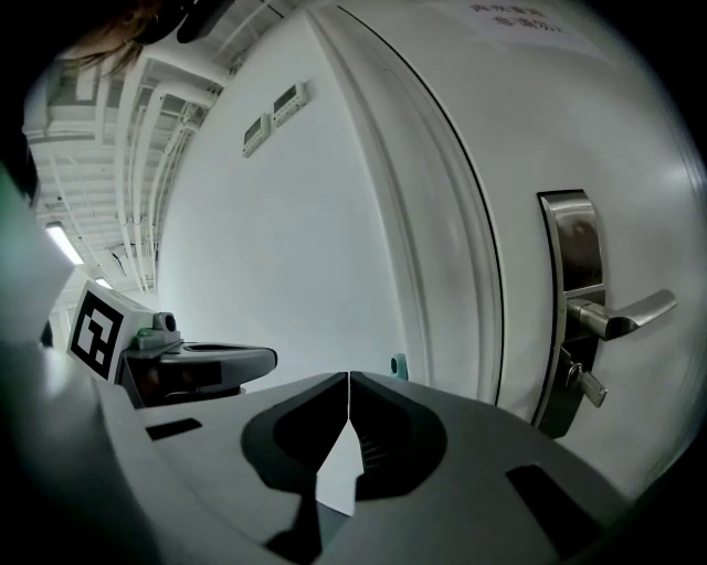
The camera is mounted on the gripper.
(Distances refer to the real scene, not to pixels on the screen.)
Q1. Estimate the distance that separates the point at column 476, row 257 and the point at column 264, row 315.
A1. ~14.5 inches

Q2. Checking: how far is the point at column 318, row 142 from my camera right now?
A2. ~8.5 inches

Q3. What is the depth value of the point at column 264, row 315?
A3. ~12.7 inches

Q4. How much distance lies between the point at column 318, row 142 and the point at column 331, row 185, point to point?
A4. ~3.5 inches

Q5. What is the true 3D distance from the point at column 283, row 248 to the point at column 296, row 266?
A5. ~1.7 inches

Q6. Of the point at column 283, row 248 and the point at column 331, row 185, which is a longer way from the camera?
A6. The point at column 283, row 248

Q7. How far does the camera sit from the point at column 476, row 257?
A7. ~5.8 inches

